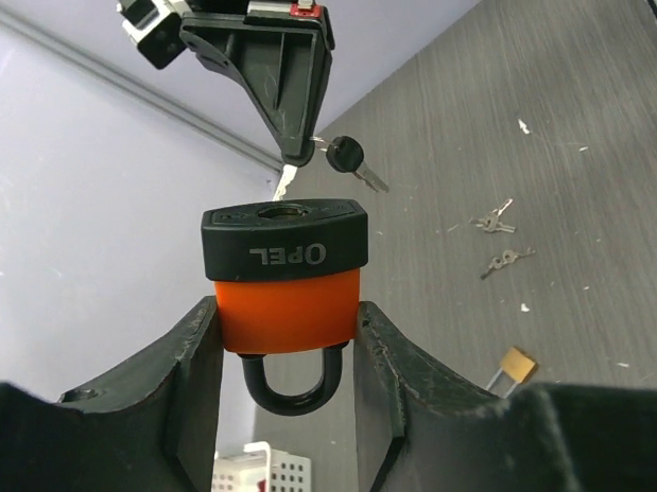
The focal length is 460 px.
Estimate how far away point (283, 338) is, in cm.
12.9
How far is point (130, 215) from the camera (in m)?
0.851
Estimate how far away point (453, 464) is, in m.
0.054
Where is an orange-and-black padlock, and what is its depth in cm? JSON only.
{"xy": [286, 248], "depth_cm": 12.0}
